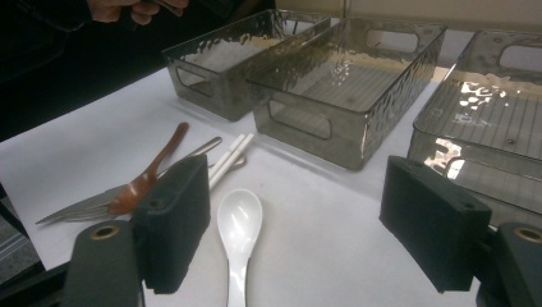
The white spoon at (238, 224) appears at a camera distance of 25.8 centimetres.
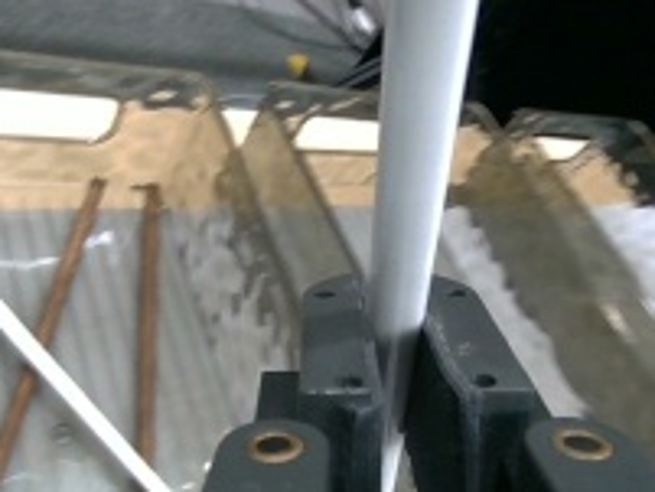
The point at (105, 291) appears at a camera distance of 31.6 centimetres.
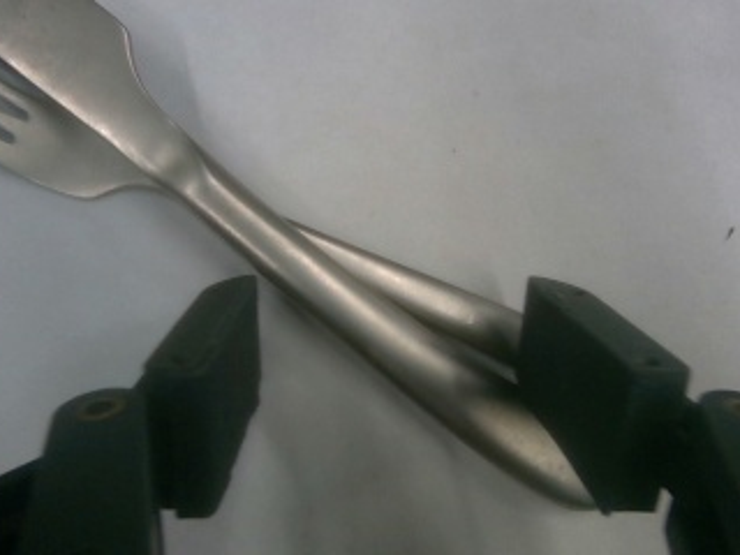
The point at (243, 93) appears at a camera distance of 11.5 centimetres.
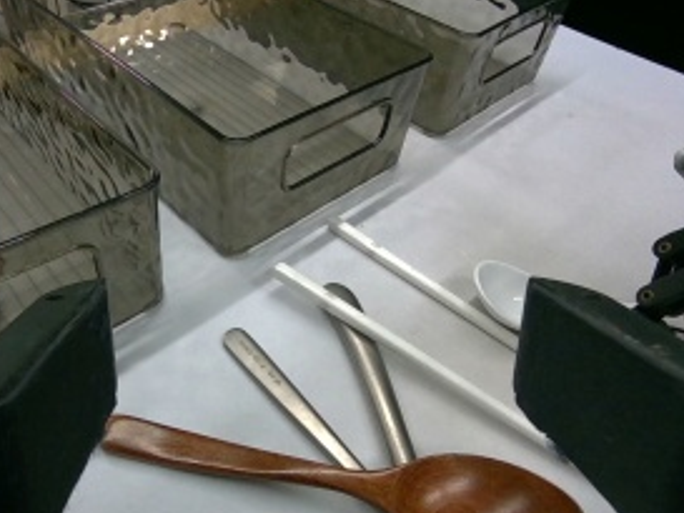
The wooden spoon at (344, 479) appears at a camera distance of 20.2 centimetres.
